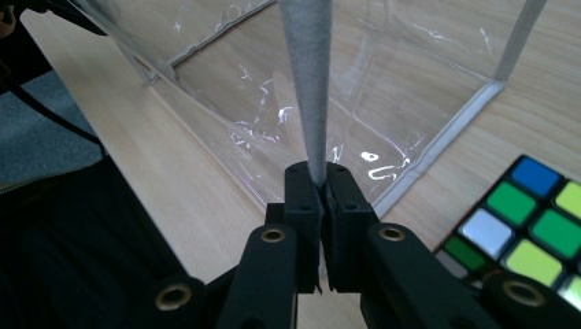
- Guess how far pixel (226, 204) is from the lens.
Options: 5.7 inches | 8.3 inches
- 8.3 inches
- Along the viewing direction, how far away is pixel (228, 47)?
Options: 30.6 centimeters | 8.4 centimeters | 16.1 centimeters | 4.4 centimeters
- 30.6 centimeters
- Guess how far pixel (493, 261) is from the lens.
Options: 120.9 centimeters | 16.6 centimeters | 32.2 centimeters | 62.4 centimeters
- 16.6 centimeters
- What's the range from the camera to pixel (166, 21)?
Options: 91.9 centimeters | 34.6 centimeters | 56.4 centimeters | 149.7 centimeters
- 34.6 centimeters
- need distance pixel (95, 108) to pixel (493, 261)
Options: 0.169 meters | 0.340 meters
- 0.340 meters
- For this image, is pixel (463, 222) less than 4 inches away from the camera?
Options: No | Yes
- No
